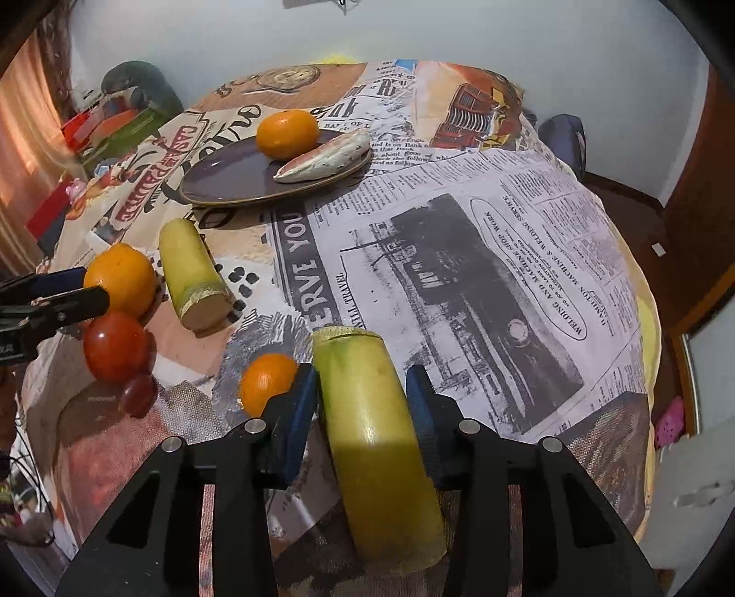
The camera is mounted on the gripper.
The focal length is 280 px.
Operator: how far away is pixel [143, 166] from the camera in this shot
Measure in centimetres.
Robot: ~31.7 centimetres
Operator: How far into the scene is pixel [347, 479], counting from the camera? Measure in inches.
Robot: ~3.5 inches
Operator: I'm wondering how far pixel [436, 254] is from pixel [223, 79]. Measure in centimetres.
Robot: ~152.5 centimetres
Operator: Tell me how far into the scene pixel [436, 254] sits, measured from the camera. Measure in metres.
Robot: ~0.177 metres
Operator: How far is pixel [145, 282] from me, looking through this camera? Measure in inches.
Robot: ~6.4 inches
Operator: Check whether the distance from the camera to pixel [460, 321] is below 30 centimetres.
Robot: yes
